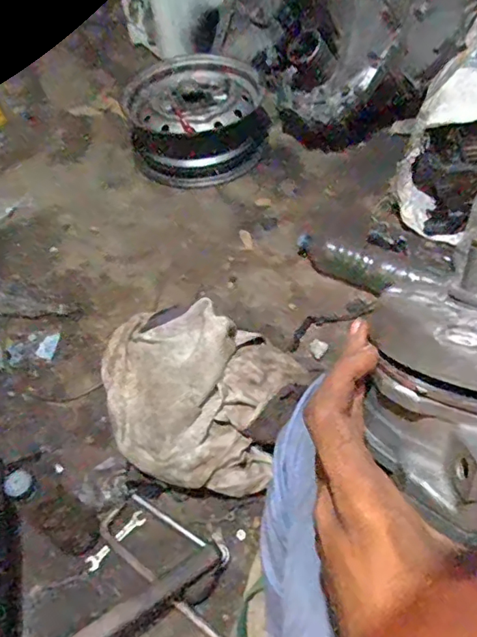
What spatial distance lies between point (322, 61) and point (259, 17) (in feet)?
0.997

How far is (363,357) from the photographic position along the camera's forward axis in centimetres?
24.4

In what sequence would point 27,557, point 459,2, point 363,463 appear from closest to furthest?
point 363,463 < point 27,557 < point 459,2

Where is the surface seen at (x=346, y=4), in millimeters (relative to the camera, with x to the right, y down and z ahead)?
(224, -652, 1048)

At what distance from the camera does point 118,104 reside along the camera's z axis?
1.419 metres

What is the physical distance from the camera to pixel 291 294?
103.2 cm

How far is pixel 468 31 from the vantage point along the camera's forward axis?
1.179 m

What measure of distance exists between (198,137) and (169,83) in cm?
20.7

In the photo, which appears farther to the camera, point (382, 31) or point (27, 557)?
point (382, 31)

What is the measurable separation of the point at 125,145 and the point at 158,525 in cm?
99.9

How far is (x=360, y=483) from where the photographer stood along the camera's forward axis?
0.211 metres

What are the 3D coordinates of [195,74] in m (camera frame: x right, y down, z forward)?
(-0.109, -0.621, 1.285)

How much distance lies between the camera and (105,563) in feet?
2.416

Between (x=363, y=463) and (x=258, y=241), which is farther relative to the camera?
(x=258, y=241)

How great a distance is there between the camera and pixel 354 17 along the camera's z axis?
1.060 m

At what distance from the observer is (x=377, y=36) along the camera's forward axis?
1090 millimetres

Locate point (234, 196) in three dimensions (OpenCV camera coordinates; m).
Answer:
(-0.009, -0.290, 1.200)

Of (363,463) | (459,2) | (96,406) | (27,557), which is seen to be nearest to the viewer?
(363,463)

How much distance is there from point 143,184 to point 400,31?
2.250 ft

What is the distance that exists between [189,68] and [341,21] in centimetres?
41.3

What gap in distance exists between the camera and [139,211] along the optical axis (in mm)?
1222

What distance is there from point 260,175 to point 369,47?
0.355 metres

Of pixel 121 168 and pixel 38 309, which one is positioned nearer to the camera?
pixel 38 309
